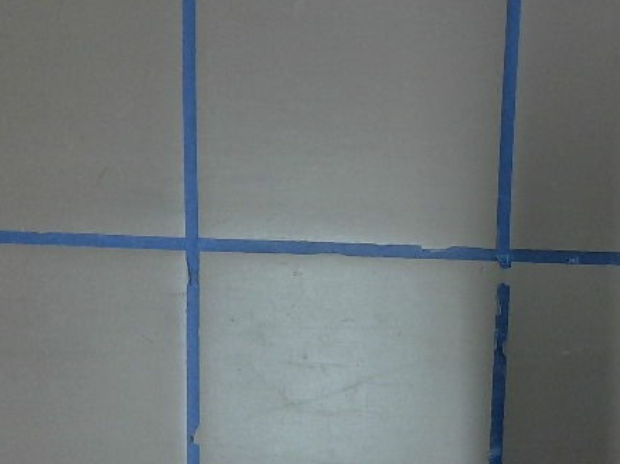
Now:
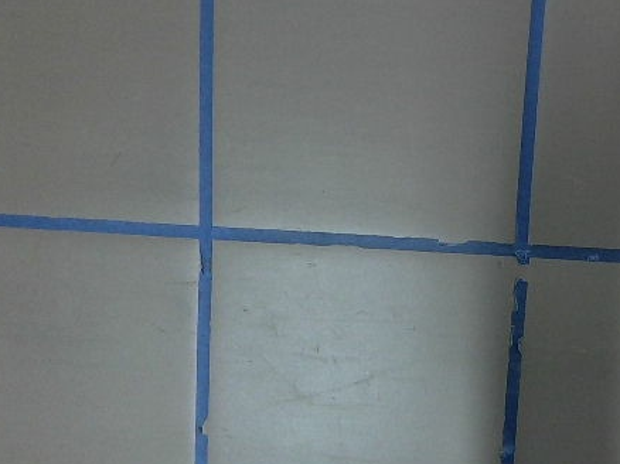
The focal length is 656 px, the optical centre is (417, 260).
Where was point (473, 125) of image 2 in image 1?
[453, 133]
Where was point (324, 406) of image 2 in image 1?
[313, 413]
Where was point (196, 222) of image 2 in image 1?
[182, 234]
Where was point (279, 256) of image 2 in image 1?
[265, 266]
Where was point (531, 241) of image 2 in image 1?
[512, 245]
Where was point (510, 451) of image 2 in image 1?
[497, 453]
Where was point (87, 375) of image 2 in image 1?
[78, 387]
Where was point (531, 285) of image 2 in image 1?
[513, 288]
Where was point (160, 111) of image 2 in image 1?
[145, 126]
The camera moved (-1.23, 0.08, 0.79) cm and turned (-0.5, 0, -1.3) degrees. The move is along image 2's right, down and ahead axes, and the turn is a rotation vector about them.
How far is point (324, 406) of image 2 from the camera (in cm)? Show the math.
In image 1: (313, 413)
Lens distortion: small
Corrected for the turn = (313, 413) rotated by (0.5, 0, 1.3) degrees = (310, 405)
Shift in x = 310 - 324 = -14 px
Pixels from centre = 310 - 417 = -107 px
Depth = (focal length · move right - pixels from centre · move ahead) / shift = (656 · (-1.23) - (-107) · 0.79) / (-14) = (-806.88 - (-84.53)) / (-14) = -722.35 / (-14) = 51.6 cm
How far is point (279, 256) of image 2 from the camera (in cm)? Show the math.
In image 1: (265, 266)
Lens distortion: small
Corrected for the turn = (265, 266) rotated by (0.5, 0, 1.3) degrees = (265, 257)
Shift in x = 265 - 279 = -14 px
Pixels from centre = 265 - 417 = -152 px
Depth = (focal length · move right - pixels from centre · move ahead) / shift = (656 · (-1.23) - (-152) · 0.79) / (-14) = (-806.88 - (-120.08)) / (-14) = -686.8 / (-14) = 49.1 cm
